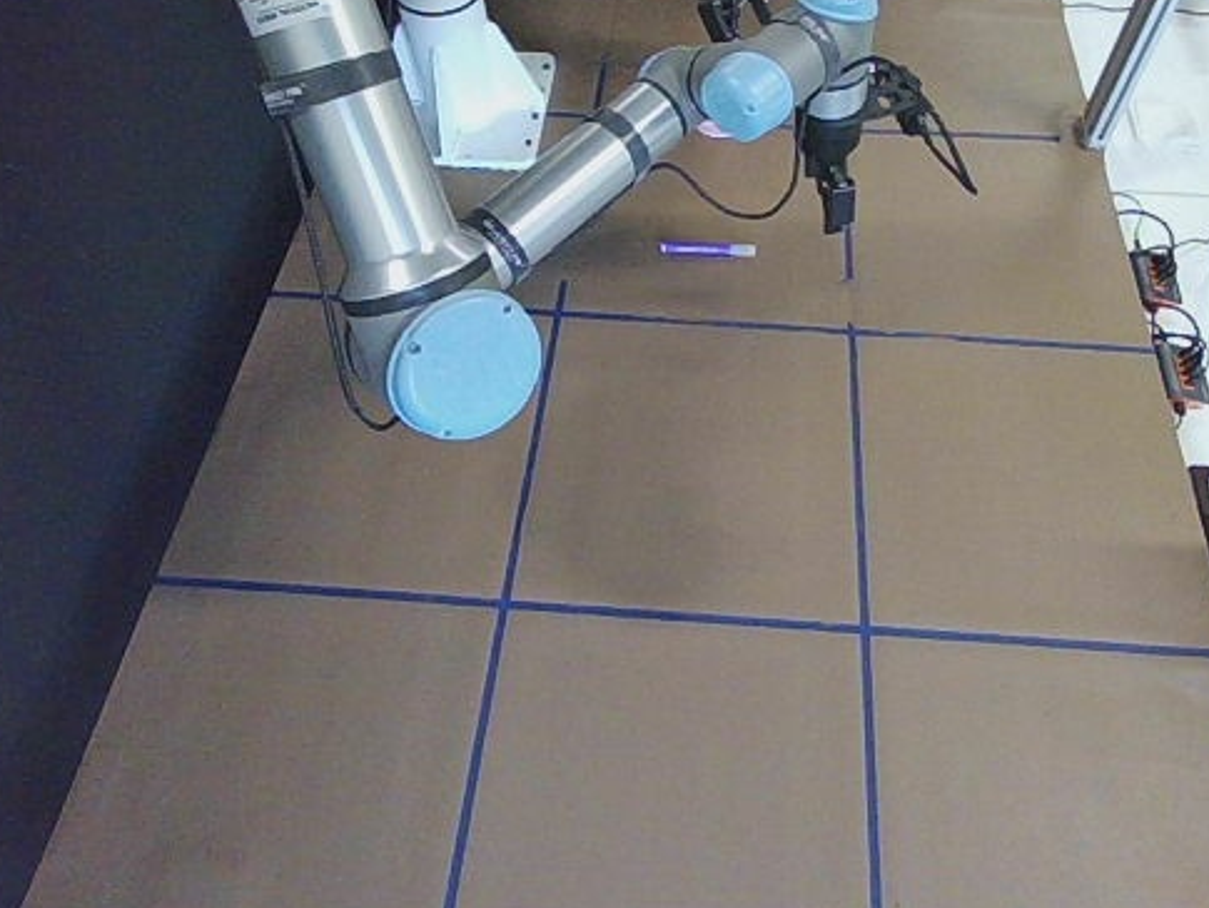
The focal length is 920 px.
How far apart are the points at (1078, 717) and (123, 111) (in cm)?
122.9
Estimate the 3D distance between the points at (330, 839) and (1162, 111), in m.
1.667
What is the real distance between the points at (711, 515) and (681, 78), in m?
0.496
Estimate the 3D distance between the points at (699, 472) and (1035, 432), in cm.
42.6
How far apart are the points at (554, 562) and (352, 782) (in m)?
0.294
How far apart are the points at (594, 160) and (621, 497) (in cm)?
42.0
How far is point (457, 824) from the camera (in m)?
0.898
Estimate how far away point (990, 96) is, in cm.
151.4
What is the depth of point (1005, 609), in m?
1.019
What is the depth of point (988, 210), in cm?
136.6
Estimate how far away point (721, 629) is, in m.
1.008
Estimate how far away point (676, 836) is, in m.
0.891
